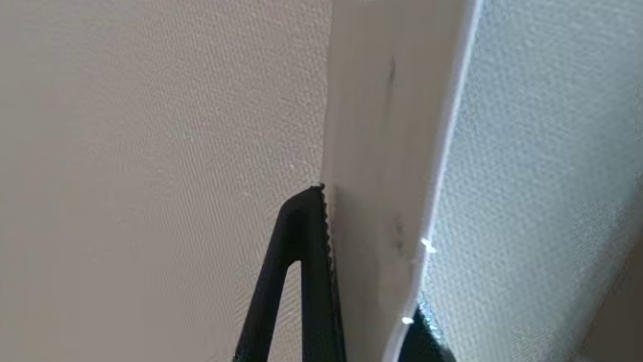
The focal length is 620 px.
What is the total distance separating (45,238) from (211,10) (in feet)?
0.401

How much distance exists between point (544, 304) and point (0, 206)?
0.216 m

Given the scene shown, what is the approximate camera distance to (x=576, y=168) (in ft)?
0.447

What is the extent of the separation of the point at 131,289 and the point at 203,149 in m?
0.065

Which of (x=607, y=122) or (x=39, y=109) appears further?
(x=39, y=109)

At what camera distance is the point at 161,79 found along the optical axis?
190mm

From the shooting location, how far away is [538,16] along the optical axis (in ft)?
0.446

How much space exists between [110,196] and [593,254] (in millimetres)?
153

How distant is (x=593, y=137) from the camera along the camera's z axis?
13.4 cm

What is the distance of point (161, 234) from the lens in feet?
0.663

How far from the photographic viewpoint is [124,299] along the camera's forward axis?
0.218 meters

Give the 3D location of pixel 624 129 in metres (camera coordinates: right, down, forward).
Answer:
(0.061, -0.010, 0.132)

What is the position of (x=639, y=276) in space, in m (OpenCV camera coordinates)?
(0.067, 0.020, 0.135)

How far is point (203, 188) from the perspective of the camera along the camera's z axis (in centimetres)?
18.9

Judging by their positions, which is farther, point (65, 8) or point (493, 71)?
point (65, 8)

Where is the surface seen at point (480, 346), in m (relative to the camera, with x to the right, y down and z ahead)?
(0.039, 0.041, 0.155)

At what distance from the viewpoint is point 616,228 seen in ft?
0.441

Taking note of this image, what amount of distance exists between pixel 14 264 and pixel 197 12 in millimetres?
147

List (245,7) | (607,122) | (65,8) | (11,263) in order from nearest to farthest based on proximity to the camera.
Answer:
(607,122) → (245,7) → (65,8) → (11,263)

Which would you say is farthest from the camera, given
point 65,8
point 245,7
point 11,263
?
point 11,263

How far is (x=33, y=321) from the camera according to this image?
9.97 inches

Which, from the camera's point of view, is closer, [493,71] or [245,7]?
[493,71]

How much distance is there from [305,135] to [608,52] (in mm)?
72
